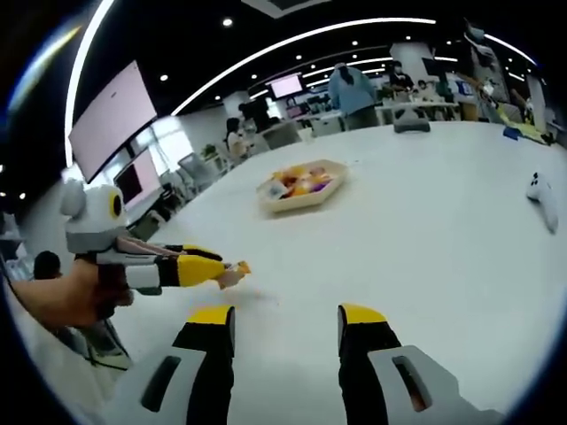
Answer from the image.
Taking depth into account, the spot at pixel (357, 100) and the spot at pixel (320, 181) are 2.04 m apart.
The distance of the spot at pixel (317, 92) from the spot at pixel (210, 236) is about 5.90 m.
From the viewpoint of this photo, the spot at pixel (357, 100) is 1.74 m away.
In the comparison between the spot at pixel (350, 101) and the spot at pixel (271, 318), the closer to the camera is the spot at pixel (271, 318).
The range from the camera to the spot at pixel (193, 109) is 4.17 m.
Of the spot at pixel (317, 92) and the spot at pixel (320, 181), the more distant from the viewpoint is the spot at pixel (317, 92).
